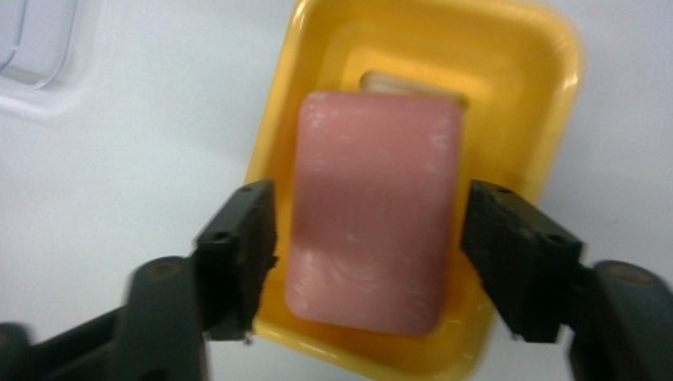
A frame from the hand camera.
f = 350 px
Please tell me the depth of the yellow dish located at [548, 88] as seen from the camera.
Somewhere near 106 mm.
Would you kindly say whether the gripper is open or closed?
It is open.
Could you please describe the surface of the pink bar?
It looks mostly smooth, with a few faint paler marks.
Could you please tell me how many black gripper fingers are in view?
There are two black gripper fingers in view.
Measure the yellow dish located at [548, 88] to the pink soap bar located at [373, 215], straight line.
Close to 70 mm.
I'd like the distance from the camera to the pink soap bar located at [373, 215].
Approximately 90 mm.
